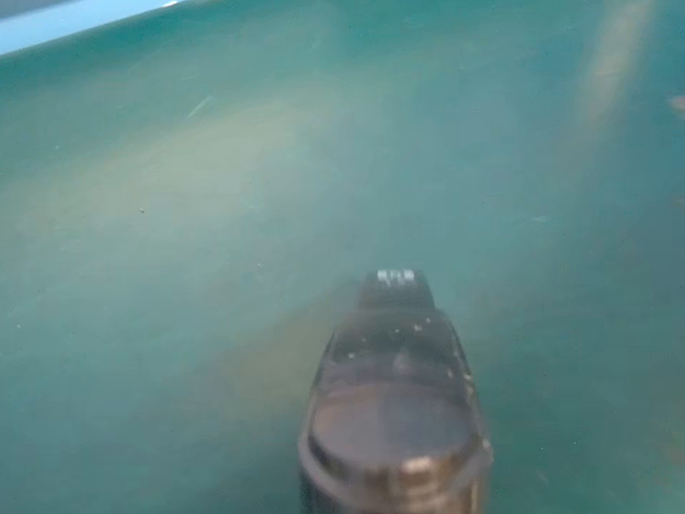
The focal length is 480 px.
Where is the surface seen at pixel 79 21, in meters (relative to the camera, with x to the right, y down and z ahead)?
(-0.186, -0.156, 0.385)

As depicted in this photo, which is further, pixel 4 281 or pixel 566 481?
pixel 4 281

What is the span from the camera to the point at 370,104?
301 mm

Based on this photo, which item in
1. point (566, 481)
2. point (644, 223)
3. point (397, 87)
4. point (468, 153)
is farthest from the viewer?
point (397, 87)

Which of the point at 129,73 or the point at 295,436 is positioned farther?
the point at 129,73

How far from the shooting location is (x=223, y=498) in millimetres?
173

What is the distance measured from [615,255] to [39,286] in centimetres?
27.4

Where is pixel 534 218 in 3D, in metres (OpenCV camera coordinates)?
(0.098, -0.017, 0.236)

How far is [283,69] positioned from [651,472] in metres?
0.295

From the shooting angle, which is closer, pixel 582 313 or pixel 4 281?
pixel 582 313

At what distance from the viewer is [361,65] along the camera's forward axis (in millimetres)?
325

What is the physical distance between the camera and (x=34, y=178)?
287mm

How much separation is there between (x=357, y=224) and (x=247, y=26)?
0.646ft

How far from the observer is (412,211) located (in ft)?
0.807

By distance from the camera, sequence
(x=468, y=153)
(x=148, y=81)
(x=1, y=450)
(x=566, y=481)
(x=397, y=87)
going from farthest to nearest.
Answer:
1. (x=148, y=81)
2. (x=397, y=87)
3. (x=468, y=153)
4. (x=1, y=450)
5. (x=566, y=481)

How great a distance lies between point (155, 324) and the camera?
0.221m

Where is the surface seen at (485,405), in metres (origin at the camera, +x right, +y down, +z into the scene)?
(0.058, 0.056, 0.182)

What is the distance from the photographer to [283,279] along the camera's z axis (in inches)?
9.00

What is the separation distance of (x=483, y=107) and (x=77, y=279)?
0.775 ft

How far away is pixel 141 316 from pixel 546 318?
18.1 cm

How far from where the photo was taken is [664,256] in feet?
0.706

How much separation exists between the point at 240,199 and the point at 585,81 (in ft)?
0.730

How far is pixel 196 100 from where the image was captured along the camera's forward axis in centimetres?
31.6
